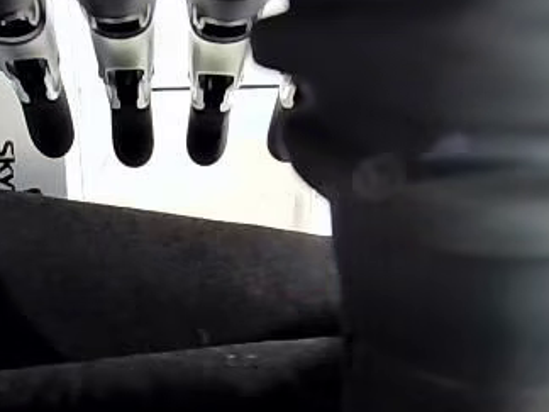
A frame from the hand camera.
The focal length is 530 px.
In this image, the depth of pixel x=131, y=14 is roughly 5.0 inches.
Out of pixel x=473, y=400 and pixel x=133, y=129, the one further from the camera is pixel x=133, y=129.
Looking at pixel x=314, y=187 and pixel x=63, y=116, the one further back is pixel x=63, y=116.
